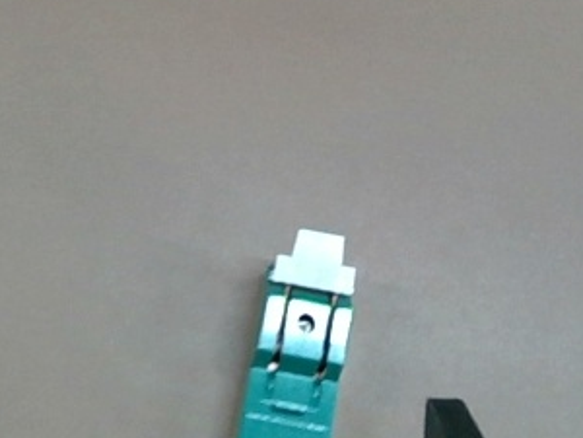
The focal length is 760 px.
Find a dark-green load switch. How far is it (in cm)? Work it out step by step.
Position in the image: (306, 322)
Opposite edges: (247, 377), (337, 392)
Apparent size = √((337 - 247)² + (392 - 377)²) = 91 px
Real size ≈ 4.3 cm
Depth = focal length · real size / apparent size = 760 · 4.3 / 91 = 35.9 cm
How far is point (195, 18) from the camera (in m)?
0.448
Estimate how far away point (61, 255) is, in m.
0.397
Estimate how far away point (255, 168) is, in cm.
42.0
